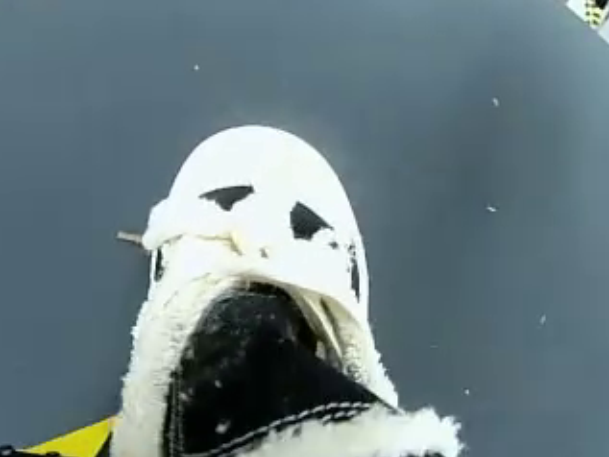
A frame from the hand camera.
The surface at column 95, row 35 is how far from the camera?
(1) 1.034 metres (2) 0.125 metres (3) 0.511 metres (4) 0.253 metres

4

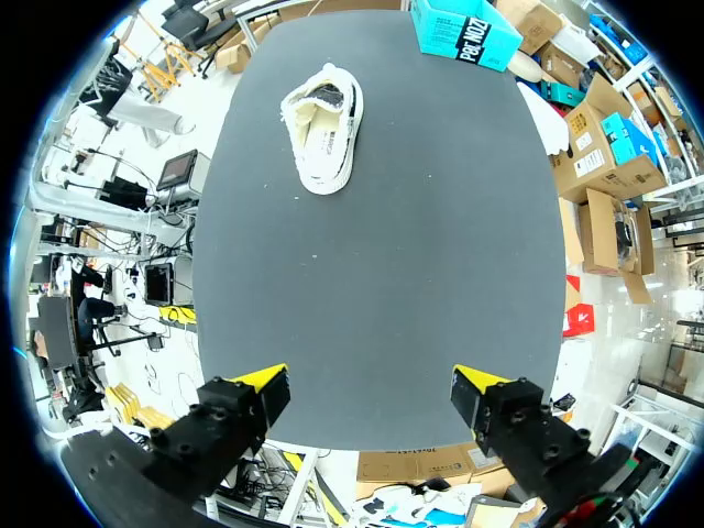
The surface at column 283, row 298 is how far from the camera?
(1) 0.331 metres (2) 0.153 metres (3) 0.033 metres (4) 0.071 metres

1

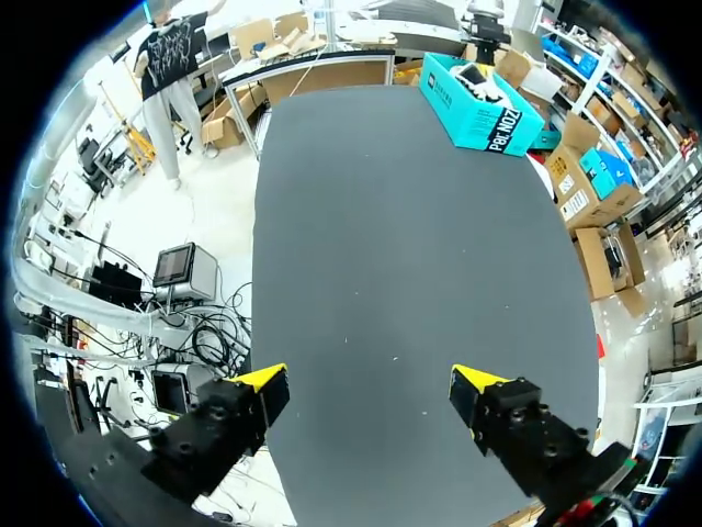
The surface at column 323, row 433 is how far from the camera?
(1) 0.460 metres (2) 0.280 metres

2

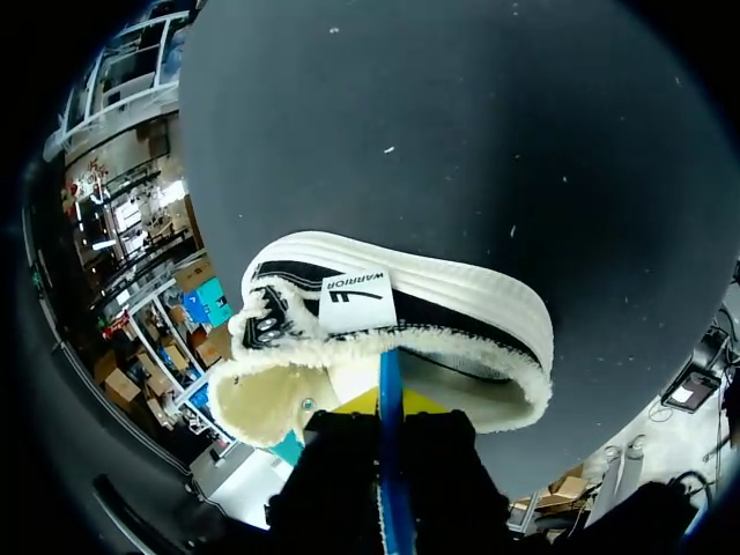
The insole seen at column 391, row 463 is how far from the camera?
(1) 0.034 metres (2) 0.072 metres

2

